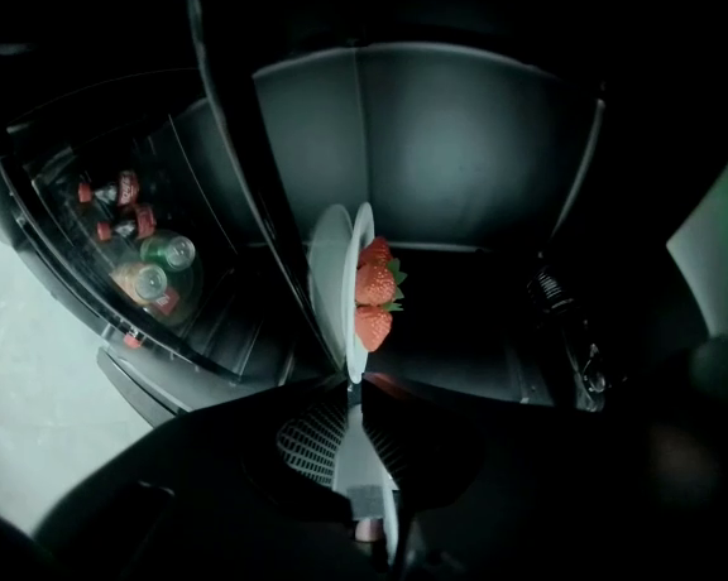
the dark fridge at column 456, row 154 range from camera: 216 millimetres
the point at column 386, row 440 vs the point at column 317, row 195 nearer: the point at column 386, row 440
